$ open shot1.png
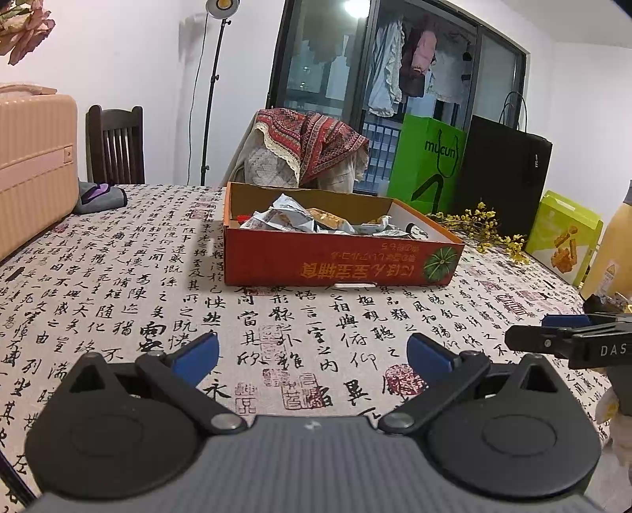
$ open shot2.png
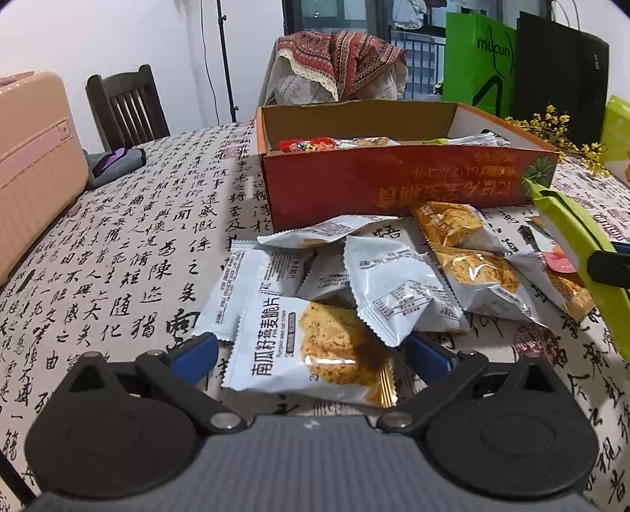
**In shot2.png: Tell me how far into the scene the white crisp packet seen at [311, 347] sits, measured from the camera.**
Approx. 13.1 centimeters.

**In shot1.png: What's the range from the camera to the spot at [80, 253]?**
Approx. 32.6 centimeters.

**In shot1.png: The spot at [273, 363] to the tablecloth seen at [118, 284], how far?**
Approx. 20.5 centimeters.

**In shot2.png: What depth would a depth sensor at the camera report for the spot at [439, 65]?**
Approx. 297.9 centimeters.

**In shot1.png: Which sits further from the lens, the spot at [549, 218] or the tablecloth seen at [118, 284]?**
The spot at [549, 218].

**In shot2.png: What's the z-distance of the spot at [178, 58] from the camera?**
Approx. 118.7 centimeters.

